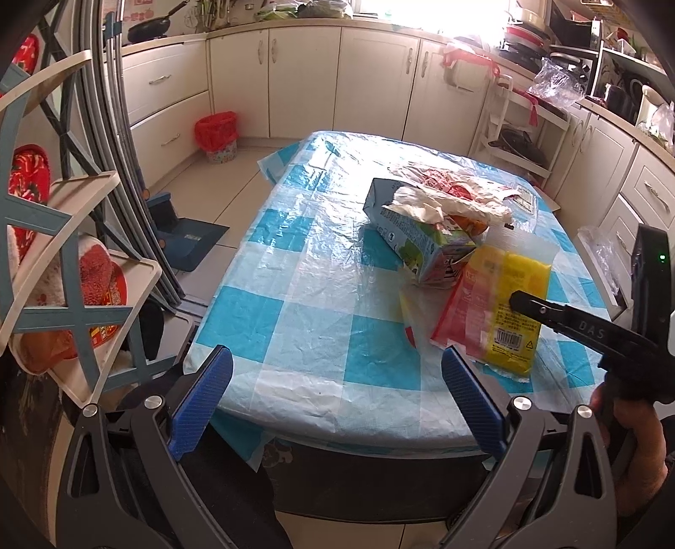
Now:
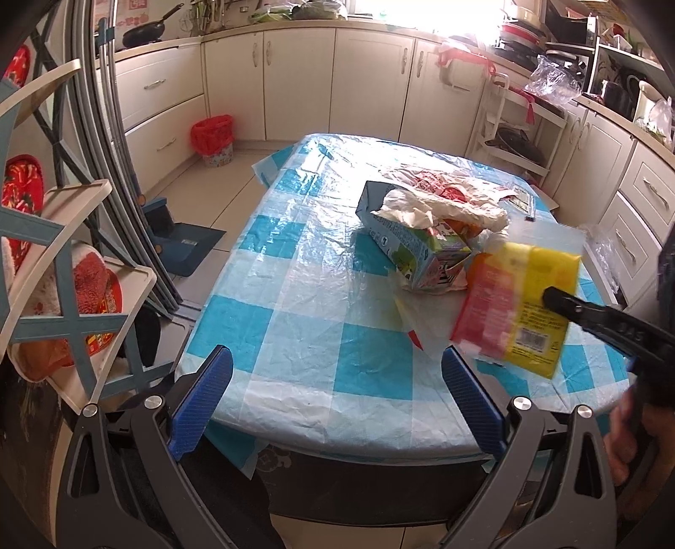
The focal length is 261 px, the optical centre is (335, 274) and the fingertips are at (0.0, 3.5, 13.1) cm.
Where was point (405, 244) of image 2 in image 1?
[412, 239]
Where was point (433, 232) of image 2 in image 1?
[439, 227]
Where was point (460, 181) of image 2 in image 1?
[465, 180]
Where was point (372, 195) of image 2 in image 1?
[379, 192]
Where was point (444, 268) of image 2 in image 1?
[450, 262]
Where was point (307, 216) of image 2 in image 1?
[315, 211]
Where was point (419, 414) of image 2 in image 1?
[427, 404]
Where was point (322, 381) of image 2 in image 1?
[333, 370]
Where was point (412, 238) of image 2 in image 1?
[419, 233]
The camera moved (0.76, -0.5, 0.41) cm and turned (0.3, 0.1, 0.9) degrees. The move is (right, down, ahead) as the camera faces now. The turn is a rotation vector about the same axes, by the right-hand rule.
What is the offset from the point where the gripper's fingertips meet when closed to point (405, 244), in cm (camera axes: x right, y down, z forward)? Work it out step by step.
Match in image 1: (412, 239)
Lens distortion: small
Without the rotation = (412, 239) rotated by (-0.3, -0.1, -0.9) degrees = (411, 239)
Parallax in x = 411 − 405 = 6 px, too small to triangulate
Estimated depth ≈ 21.6 cm
Right of the camera ≈ 6.0 cm
Down from the camera ≈ -2.6 cm
From the fingertips = (right, down, depth) − fingertips = (6.0, -2.6, 21.6) − (0.0, 3.5, 13.1) = (6.0, -6.1, 8.5) cm
Is that point where the fingertips would close? no
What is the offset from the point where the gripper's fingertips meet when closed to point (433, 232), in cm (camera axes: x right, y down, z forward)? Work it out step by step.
Match in image 1: (439, 227)
Lens distortion: small
Without the rotation = (439, 227) rotated by (-0.3, -0.1, -0.9) degrees = (438, 227)
Parallax in x = 438 − 433 = 5 px, too small to triangulate
Estimated depth ≈ 18.6 cm
Right of the camera ≈ 7.4 cm
Down from the camera ≈ -3.2 cm
From the fingertips = (right, down, depth) − fingertips = (7.4, -3.2, 18.6) − (0.0, 3.5, 13.1) = (7.4, -6.7, 5.5) cm
Is that point where the fingertips would close? no
